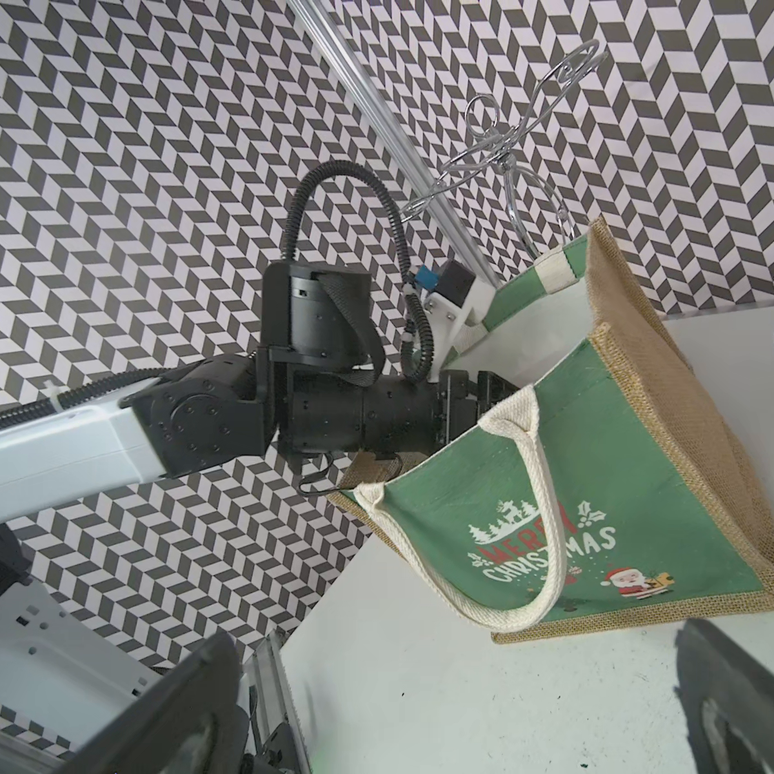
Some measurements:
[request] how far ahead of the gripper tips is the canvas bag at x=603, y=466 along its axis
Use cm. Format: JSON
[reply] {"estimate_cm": 16.1}
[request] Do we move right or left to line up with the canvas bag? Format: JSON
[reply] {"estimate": "right"}
